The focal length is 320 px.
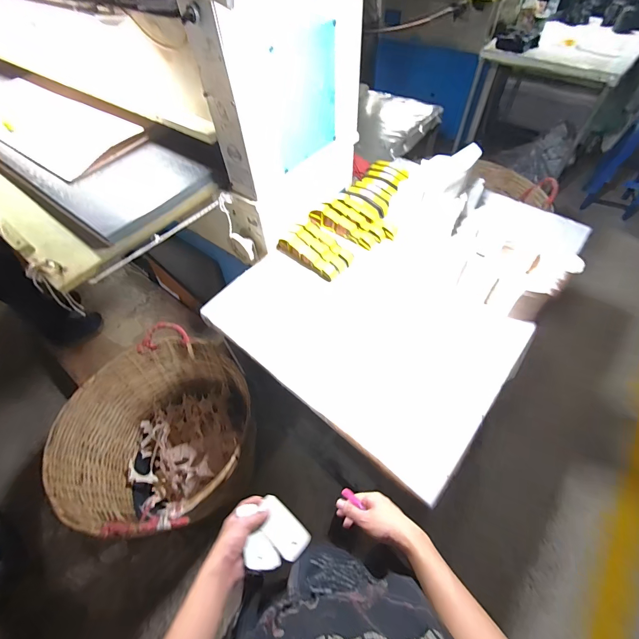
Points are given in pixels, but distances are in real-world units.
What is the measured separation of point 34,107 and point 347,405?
1623mm

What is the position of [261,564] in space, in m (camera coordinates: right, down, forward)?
(-0.096, 0.406, 0.524)

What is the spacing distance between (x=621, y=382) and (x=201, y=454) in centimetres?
209.1

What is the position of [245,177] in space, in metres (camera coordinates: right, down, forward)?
(-0.192, -0.367, 0.817)

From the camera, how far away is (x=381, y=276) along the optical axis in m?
0.925

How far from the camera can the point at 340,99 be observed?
906 millimetres

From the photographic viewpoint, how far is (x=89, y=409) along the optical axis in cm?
118.3

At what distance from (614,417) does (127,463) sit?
6.860ft

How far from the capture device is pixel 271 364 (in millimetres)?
845

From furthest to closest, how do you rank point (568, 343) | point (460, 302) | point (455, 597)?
point (568, 343) > point (460, 302) > point (455, 597)

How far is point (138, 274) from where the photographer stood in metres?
1.833

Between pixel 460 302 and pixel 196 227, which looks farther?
pixel 196 227

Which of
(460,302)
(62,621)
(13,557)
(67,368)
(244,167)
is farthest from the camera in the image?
(67,368)

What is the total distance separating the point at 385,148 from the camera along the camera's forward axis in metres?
1.506

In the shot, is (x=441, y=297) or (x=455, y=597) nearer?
(x=455, y=597)

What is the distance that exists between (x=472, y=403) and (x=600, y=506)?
1129mm

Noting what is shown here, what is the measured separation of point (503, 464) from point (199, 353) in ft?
4.310

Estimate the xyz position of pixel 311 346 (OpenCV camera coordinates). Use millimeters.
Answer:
(-21, 77, 894)

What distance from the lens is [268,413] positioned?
1.473 m

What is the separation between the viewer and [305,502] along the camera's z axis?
4.424 feet

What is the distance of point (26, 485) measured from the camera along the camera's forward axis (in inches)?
57.99

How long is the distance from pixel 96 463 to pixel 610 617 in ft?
6.444

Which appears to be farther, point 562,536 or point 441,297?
point 562,536
